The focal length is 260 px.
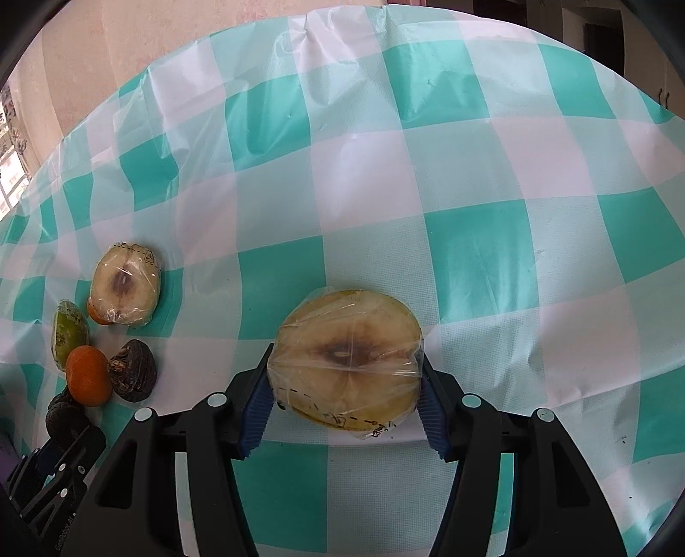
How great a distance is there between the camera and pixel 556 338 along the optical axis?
0.335 feet

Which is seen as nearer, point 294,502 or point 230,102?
point 294,502

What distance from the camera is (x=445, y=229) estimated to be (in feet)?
0.410

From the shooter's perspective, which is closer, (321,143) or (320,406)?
(320,406)

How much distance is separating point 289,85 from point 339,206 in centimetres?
9.0

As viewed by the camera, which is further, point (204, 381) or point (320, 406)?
point (204, 381)

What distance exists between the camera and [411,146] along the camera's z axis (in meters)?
0.132

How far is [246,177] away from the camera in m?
0.155

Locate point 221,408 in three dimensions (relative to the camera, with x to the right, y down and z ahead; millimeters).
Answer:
(-37, 37, 66)

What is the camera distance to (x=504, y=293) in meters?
0.116

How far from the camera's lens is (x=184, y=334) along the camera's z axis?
0.151m

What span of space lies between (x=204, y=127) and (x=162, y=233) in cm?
9.0

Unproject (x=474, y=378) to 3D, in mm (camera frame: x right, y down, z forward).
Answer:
(63, 45, 111)

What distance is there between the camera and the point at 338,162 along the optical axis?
141 mm

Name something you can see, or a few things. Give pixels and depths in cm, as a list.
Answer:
- teal-and-white checked plastic cloth (471, 214): 12.1 cm

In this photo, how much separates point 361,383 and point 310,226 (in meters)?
0.094

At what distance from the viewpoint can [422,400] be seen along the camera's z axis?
89 millimetres

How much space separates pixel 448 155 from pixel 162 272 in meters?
0.219
